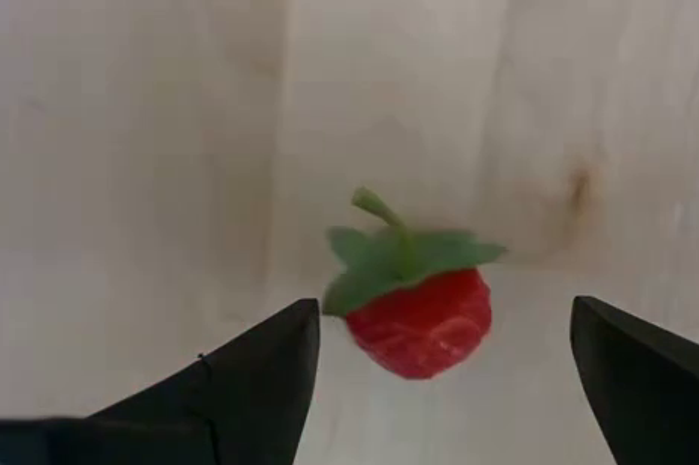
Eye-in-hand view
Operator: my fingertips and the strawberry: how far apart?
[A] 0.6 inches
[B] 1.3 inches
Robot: A
